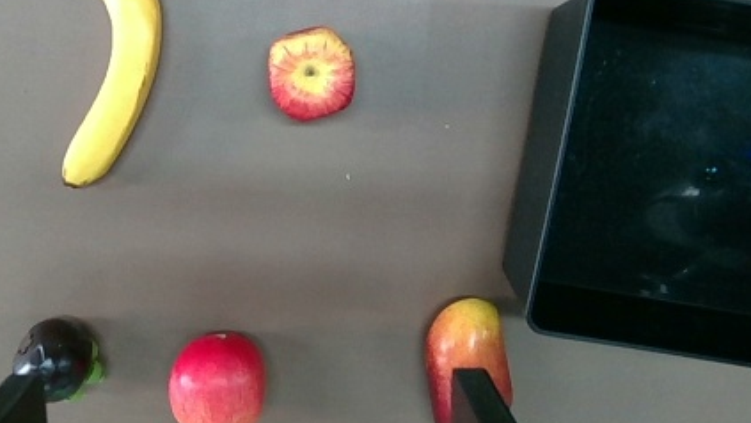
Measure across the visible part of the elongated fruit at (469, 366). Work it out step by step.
True size: about 6.4 cm
Edge pixels: (426, 374), (506, 360)
Apparent size = sqrt((506 - 426)^2 + (374 - 360)^2) = 81 px
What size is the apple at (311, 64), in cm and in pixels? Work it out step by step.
True size: about 6.5 cm
Edge pixels: (311, 29), (311, 119)
Apparent size = 119 - 29 = 90 px
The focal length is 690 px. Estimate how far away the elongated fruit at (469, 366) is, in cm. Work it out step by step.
Distance = focal length * true size / apparent size = 690 * 6.4 / 81 = 54.5 cm
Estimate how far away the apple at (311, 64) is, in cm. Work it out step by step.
Distance = focal length * true size / apparent size = 690 * 6.5 / 90 = 49.8 cm
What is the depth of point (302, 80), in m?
0.491
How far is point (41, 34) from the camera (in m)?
0.546
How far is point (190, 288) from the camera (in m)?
0.569
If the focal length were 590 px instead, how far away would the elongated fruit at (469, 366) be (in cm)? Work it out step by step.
Distance = focal length * true size / apparent size = 590 * 6.4 / 81 = 46.6 cm
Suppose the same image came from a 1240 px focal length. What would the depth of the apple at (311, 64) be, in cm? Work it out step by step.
Distance = focal length * true size / apparent size = 1240 * 6.5 / 90 = 89.6 cm
